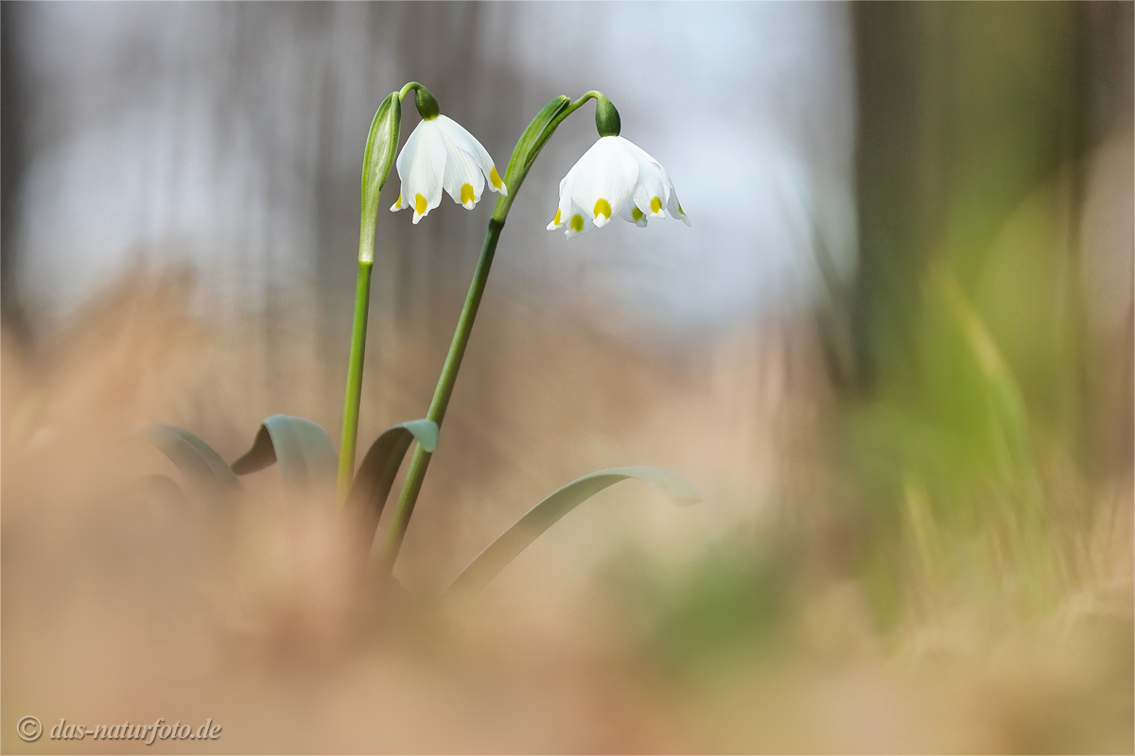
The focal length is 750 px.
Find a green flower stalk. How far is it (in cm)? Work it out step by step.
Location: (605, 177)
Edge pixels: (380, 561), (612, 106)
Size in pixels = sqrt((612 - 380)**2 + (561 - 106)**2) = 511 px
Real size ~ 9.5 cm
Distance = focal length * real size / size in pixels = 750 * 9.5 / 511 = 13.9 cm
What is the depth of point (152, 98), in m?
0.20
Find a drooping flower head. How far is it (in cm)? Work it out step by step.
Location: (614, 182)
Edge pixels: (549, 223), (658, 163)
Size in pixels = sqrt((658 - 549)**2 + (223 - 163)**2) = 124 px
Real size ~ 2.2 cm
Distance = focal length * real size / size in pixels = 750 * 2.2 / 124 = 13.3 cm
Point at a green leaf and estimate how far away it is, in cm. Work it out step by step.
Location: (555, 512)
Edge pixels: (446, 590), (673, 473)
Size in pixels = sqrt((673 - 446)**2 + (590 - 473)**2) = 255 px
Real size ~ 4.9 cm
Distance = focal length * real size / size in pixels = 750 * 4.9 / 255 = 14.4 cm
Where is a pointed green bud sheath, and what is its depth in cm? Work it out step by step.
Location: (376, 166)
Edge pixels: (361, 262), (392, 92)
Size in pixels = sqrt((392 - 361)**2 + (262 - 92)**2) = 173 px
Real size ~ 3.3 cm
Distance = focal length * real size / size in pixels = 750 * 3.3 / 173 = 14.3 cm
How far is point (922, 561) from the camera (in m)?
0.13
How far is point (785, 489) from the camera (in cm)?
17.6
